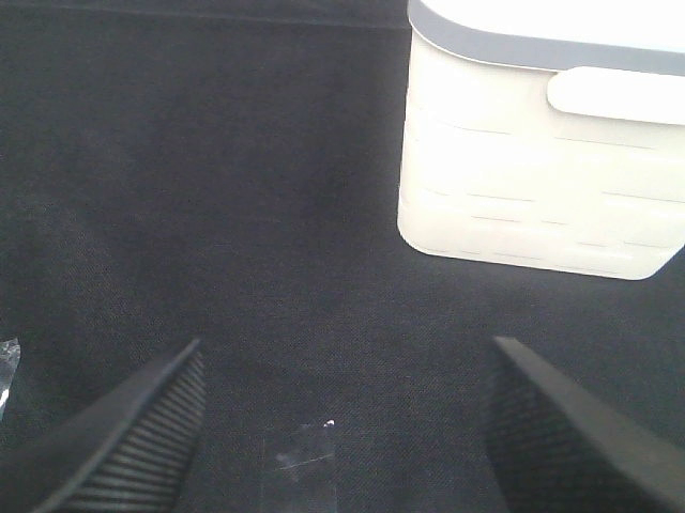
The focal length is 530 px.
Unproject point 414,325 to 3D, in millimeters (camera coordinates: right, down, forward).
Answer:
(53, 65, 398)

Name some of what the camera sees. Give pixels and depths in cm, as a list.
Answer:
- white bin (541, 150): 32.5 cm

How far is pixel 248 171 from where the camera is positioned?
0.49 metres

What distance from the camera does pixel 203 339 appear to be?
0.38 metres

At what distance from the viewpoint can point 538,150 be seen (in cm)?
32.5

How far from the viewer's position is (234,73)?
582 millimetres

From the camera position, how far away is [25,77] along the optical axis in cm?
55.6

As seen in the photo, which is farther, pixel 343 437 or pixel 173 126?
pixel 173 126

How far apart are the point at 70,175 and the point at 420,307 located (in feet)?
1.06

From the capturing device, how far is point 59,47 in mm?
593

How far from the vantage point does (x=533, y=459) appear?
0.304 feet

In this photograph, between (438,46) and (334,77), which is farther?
(334,77)

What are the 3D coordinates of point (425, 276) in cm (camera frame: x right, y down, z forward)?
(6.6, 3.1, 42.6)

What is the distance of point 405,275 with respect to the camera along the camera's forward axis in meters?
0.43

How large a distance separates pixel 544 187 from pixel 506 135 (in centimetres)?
5.5

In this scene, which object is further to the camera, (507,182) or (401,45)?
(401,45)

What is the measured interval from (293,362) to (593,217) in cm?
23.0

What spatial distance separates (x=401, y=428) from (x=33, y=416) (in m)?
0.23
